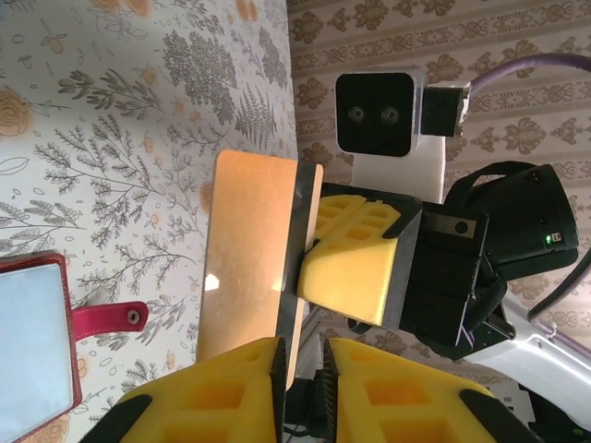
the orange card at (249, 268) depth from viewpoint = 10.4cm
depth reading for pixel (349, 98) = 18.2cm
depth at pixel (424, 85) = 17.1cm
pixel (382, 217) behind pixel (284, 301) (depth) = 4.0cm
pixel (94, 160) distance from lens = 26.8cm
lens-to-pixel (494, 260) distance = 24.2cm
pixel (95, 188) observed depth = 26.8cm
